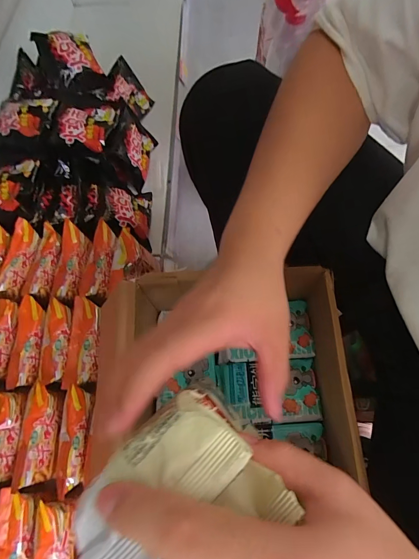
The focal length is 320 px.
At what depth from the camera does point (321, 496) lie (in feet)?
0.465

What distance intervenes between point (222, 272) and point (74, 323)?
1.200 ft

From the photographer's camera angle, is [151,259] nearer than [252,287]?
No

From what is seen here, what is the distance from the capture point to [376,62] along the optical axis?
10.15 inches

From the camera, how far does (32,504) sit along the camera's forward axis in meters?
0.425

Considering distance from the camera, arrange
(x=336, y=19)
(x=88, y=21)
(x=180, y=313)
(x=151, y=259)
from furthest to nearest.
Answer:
(x=88, y=21)
(x=151, y=259)
(x=336, y=19)
(x=180, y=313)

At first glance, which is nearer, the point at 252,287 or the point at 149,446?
the point at 149,446

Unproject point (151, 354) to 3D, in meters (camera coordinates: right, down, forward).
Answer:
(-0.033, 0.044, 0.182)

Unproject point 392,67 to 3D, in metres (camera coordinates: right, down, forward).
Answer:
(0.146, -0.167, 0.253)

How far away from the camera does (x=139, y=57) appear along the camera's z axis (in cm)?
123.4

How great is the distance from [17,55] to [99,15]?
443 mm

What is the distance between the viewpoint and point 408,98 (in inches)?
10.60

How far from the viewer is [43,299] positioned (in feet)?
1.820

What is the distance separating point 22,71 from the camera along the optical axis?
0.764m

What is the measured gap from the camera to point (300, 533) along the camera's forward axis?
0.382ft

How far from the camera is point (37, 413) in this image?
459mm

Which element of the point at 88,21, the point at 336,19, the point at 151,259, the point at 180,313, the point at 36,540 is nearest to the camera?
the point at 180,313

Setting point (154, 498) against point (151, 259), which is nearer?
point (154, 498)

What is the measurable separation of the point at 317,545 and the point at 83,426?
415mm

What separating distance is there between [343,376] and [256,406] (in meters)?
0.129

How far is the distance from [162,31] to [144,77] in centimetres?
18.9

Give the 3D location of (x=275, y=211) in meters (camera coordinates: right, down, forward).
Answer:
(0.054, -0.053, 0.253)

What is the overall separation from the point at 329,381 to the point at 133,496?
36.8 cm
